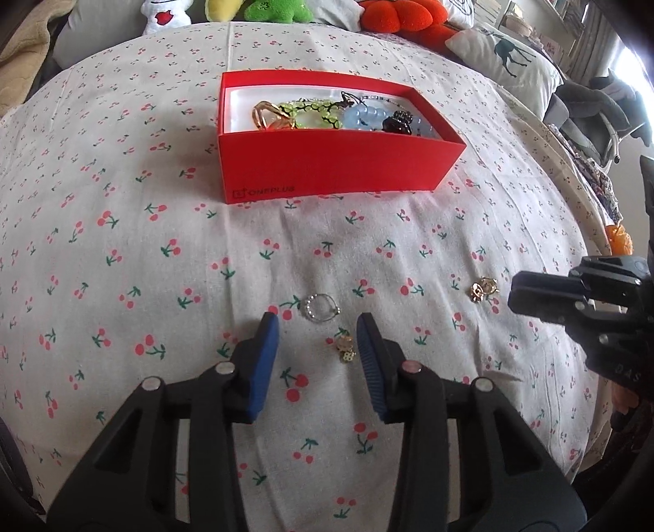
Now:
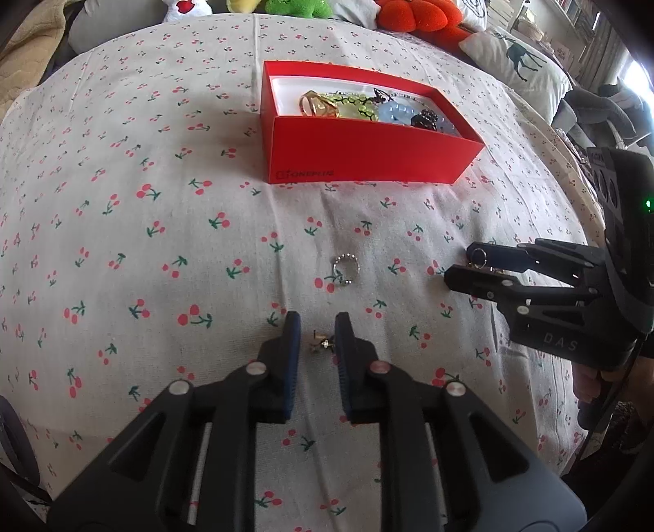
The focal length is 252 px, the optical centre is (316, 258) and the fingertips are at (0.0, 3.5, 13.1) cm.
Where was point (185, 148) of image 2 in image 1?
[145, 171]
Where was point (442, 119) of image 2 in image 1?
[418, 120]
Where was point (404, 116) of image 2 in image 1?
[375, 119]
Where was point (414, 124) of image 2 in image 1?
[386, 127]
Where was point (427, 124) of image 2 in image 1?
[400, 127]
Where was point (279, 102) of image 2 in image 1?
[234, 116]
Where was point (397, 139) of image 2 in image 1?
[363, 147]
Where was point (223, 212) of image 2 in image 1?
[175, 238]
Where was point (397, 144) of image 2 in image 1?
[363, 152]
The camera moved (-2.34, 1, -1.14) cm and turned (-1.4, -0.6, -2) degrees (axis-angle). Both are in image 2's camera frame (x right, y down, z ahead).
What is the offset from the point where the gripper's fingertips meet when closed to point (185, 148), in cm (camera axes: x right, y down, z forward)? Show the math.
In image 1: (145, 171)
Lens distortion: too large to triangulate
Depth by eye ≈ 15.7 cm
Right of the camera ≈ -9.7 cm
Down from the camera ≈ -8.1 cm
Offset = (right, down, depth) − fingertips = (-9.7, -8.1, 15.7) − (0.0, 3.5, 13.1) = (-9.7, -11.6, 2.6) cm
Would closing now pinch that exact spot? no
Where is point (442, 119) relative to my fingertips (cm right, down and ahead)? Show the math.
In image 1: (418, 120)
Lens distortion: too large to triangulate
Depth by eye ≈ 18.3 cm
Right of the camera ≈ 11.5 cm
Down from the camera ≈ -12.6 cm
Offset = (right, down, depth) − fingertips = (11.5, -12.6, 18.3) − (0.0, 3.5, 13.1) = (11.5, -16.1, 5.2) cm
Would closing now pinch that exact spot? no
